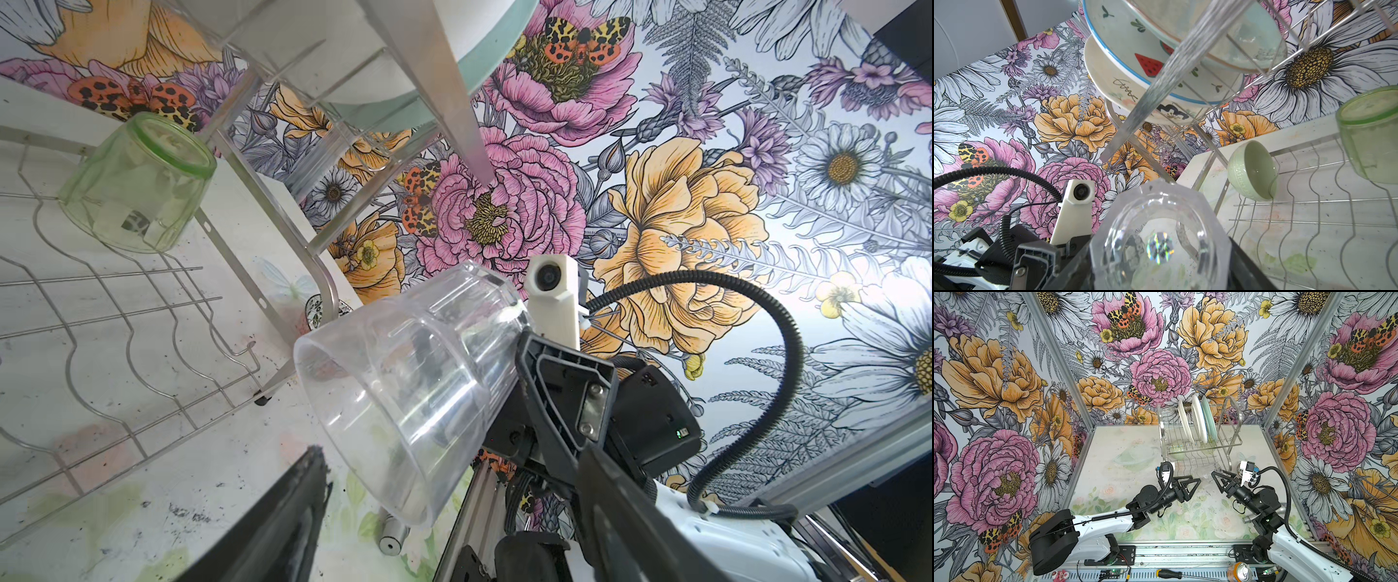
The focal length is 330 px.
depth of the spot at pixel (684,363)
[meters]
Maybe 0.585 m.
Would you say the spot at pixel (146,323) is behind the green tumbler near (137,185), depth-wise, from the camera's view? Reply YES or NO.
YES
Measure the straight-line distance from the spot at pixel (205,78) to the green tumbler near (137,185). [meters]
0.371 m or so.
How far from the camera would you say the spot at pixel (560,143) is in meters?
The depth is 0.643 m.
Tell me whether the spot at pixel (205,78) is closer to the camera than the spot at pixel (648,26). Reply YES or NO.
YES
What's the depth to the spot at pixel (580,96) in meters?
Its depth is about 0.632 m.
What is the distance between the camera and the spot at pixel (749,139) in meters?
That's 0.558 m.
